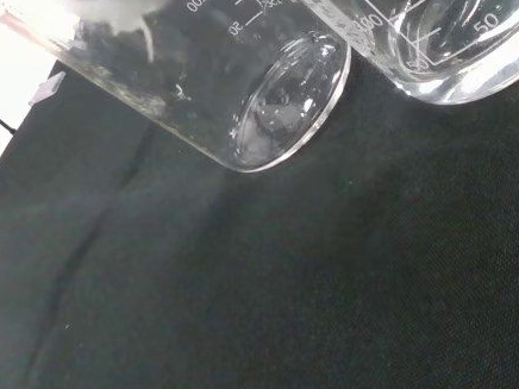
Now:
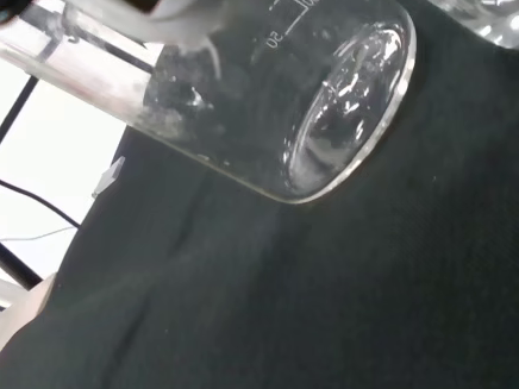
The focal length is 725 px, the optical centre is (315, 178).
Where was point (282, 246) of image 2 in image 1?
[227, 204]
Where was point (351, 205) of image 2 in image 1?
[286, 184]
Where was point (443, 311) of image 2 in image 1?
[344, 280]
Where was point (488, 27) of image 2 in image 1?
[403, 84]
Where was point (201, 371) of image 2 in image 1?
[152, 292]
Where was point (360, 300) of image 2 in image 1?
[286, 260]
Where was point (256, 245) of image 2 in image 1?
[204, 198]
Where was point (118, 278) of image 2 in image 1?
[65, 196]
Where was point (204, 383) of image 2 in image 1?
[154, 302]
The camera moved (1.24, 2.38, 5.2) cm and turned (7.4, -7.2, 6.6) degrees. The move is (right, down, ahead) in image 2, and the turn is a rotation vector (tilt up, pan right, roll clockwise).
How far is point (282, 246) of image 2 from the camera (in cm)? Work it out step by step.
In image 1: (227, 204)
Lens distortion: small
Corrected for the turn = (227, 204) rotated by (-7.4, 7.2, -6.6) degrees = (327, 303)
Disparity in y = 303 - 246 = 57 px
Pixels from centre = 303 - 178 = 125 px
Depth = (focal length * move down - pixels from centre * move ahead) / disparity = (725 * 2.38 - 125 * 5.2) / 57 = (1725.5 - 650) / 57 = 1075.5 / 57 = 18.9 cm
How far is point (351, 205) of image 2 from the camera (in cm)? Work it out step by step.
In image 1: (286, 184)
Lens distortion: small
Corrected for the turn = (286, 184) rotated by (-7.4, 7.2, -6.6) degrees = (384, 276)
Disparity in y = 276 - 205 = 71 px
Pixels from centre = 276 - 178 = 98 px
Depth = (focal length * move down - pixels from centre * move ahead) / disparity = (725 * 2.38 - 98 * 5.2) / 71 = (1725.5 - 509.6) / 71 = 1215.9 / 71 = 17.1 cm
